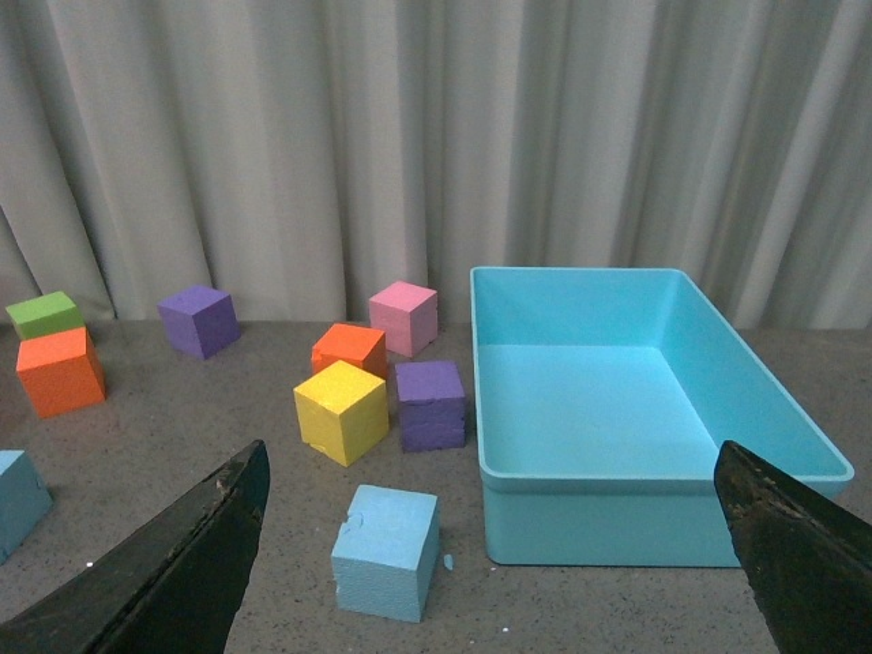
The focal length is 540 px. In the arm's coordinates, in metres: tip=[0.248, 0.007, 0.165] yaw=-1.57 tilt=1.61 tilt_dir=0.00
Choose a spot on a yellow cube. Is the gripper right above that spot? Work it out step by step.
Yellow cube: pixel (341, 401)
Going straight down, the gripper lands: below the image
Offset right in the image ~ -0.098 m
Offset up in the image ~ 0.312 m
Image right, in the arm's axes = (cos(yaw), sin(yaw)) = (cos(-1.57), sin(-1.57)) = (0.001, -1.000)
Image up, in the arm's axes = (-sin(yaw), cos(yaw)) = (1.000, 0.001)
Move = offset right * image right + offset up * image up = -0.098 * (0.001, -1.000) + 0.312 * (1.000, 0.001) = (0.312, 0.098) m
Target = tip + move = (0.248, 0.007) + (0.312, 0.098) = (0.560, 0.105) m
Distance to move = sqrt(0.312**2 + 0.098**2) = 0.327 m
Lined up (within 0.02 m)? 0.327 >= 0.02, so no
